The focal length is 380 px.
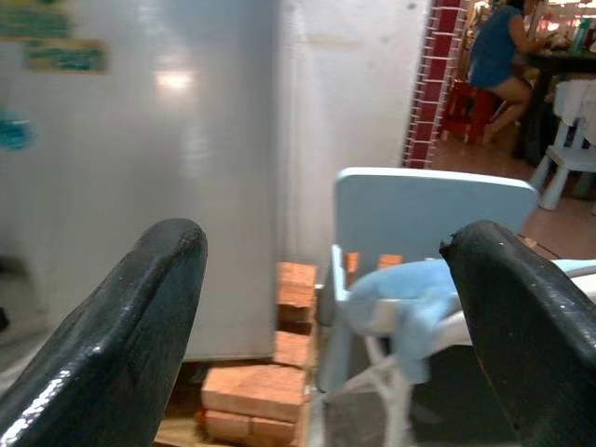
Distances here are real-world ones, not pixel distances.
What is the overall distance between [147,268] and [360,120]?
3.160ft

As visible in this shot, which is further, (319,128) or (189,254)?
(319,128)

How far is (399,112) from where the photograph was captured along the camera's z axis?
95.8 centimetres

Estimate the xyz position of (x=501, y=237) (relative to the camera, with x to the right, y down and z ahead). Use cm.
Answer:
(4.6, 0.4, 8.6)

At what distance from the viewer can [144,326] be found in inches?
2.53

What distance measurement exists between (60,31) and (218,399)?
0.68m

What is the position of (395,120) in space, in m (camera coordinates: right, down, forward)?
(0.251, -0.252, 0.969)

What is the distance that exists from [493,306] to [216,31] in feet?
1.59

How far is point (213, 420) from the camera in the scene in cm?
78.7

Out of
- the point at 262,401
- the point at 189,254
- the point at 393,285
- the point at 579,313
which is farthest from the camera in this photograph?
the point at 262,401

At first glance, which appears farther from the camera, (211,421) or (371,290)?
(211,421)

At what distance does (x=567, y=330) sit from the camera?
61mm

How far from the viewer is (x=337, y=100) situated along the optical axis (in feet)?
3.15

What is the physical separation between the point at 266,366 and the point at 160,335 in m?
0.81

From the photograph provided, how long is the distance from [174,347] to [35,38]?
1.899 feet

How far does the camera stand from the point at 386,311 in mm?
438

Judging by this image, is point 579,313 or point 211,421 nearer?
point 579,313

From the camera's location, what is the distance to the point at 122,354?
5.8 cm

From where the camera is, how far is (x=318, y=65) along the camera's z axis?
927mm

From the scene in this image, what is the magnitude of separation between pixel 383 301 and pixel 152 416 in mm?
393

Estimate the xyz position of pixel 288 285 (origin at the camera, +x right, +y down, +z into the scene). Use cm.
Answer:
(-2.6, 18.3, 104.1)

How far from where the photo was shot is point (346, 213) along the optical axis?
2.340ft

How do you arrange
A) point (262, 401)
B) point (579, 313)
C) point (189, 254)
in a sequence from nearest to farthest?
point (579, 313) < point (189, 254) < point (262, 401)
